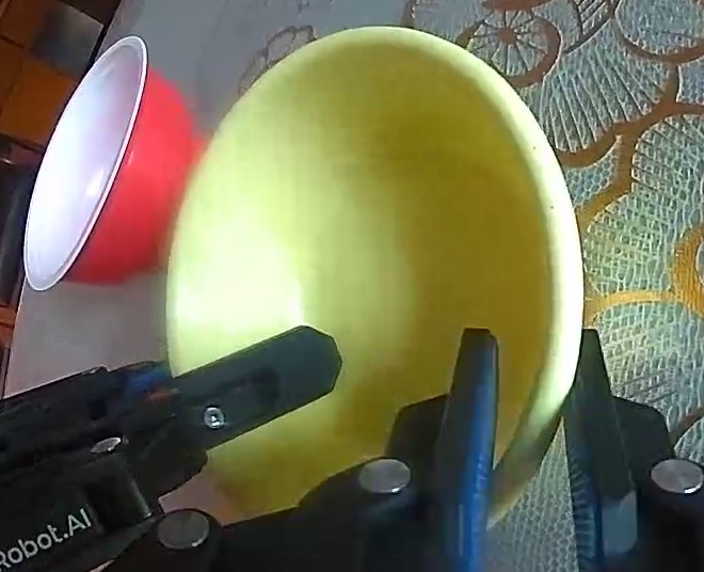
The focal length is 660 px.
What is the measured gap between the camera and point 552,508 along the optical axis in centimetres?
13.8

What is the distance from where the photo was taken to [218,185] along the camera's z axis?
0.570ft

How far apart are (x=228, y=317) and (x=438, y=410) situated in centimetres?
8.9

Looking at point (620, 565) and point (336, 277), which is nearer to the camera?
point (620, 565)

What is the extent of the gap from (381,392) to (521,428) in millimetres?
67

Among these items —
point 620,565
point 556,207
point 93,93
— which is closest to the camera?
point 620,565

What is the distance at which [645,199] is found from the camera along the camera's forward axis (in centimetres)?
13.7

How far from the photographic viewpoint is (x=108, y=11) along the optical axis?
2824mm

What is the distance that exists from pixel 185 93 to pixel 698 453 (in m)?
0.296

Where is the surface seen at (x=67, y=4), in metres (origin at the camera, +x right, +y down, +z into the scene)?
(-1.460, -1.247, 2.776)

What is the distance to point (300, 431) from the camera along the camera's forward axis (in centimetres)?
16.8

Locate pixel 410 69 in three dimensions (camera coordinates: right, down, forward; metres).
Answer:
(0.012, -0.046, 0.136)

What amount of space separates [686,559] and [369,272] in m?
0.117

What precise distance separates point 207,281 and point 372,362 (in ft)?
0.163

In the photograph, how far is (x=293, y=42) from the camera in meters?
0.265

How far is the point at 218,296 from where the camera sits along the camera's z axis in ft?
0.583

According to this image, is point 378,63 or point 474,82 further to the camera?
point 378,63

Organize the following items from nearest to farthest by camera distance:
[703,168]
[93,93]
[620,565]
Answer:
[620,565]
[703,168]
[93,93]

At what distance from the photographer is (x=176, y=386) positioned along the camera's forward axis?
14.7cm

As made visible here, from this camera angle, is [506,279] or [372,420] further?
[372,420]

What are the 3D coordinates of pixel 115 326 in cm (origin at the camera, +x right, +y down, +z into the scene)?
(-12.0, 2.3, 31.7)

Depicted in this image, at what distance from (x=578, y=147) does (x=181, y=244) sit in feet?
0.355

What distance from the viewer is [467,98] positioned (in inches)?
4.80
